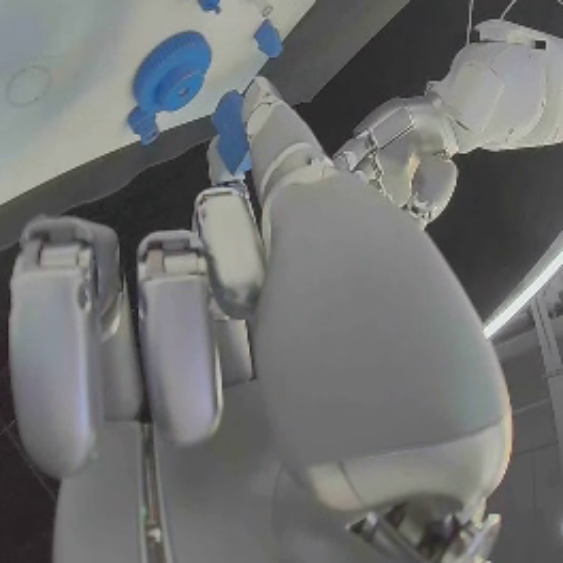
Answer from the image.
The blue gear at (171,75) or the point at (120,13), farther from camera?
the blue gear at (171,75)
